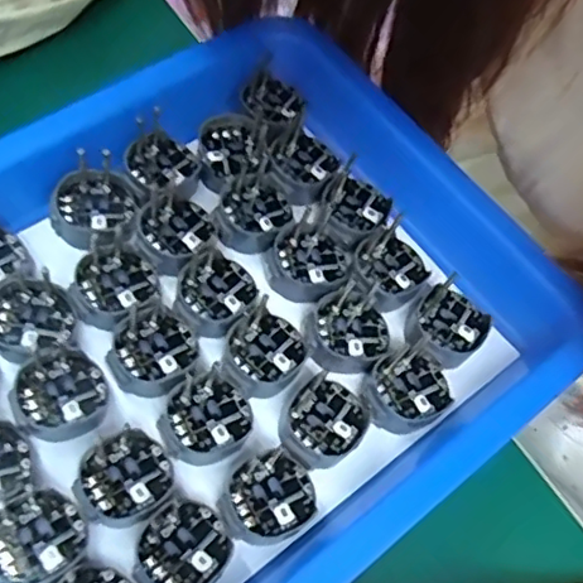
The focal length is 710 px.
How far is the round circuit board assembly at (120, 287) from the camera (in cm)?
23.3
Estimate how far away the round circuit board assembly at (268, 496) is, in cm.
21.3
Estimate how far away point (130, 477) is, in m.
0.206
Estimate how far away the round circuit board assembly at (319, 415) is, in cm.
22.5
